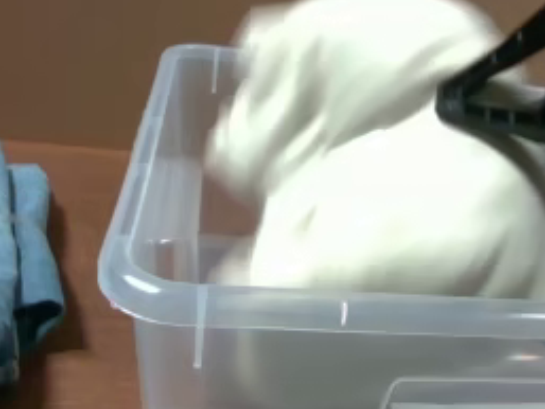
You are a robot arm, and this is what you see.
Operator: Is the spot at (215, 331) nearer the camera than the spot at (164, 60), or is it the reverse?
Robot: the spot at (215, 331)
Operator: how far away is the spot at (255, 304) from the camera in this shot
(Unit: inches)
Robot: 8.1 inches
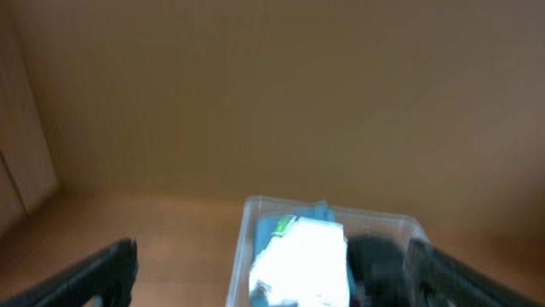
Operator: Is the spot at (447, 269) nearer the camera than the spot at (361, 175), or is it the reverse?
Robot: the spot at (447, 269)
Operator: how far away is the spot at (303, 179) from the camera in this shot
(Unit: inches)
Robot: 28.2 inches
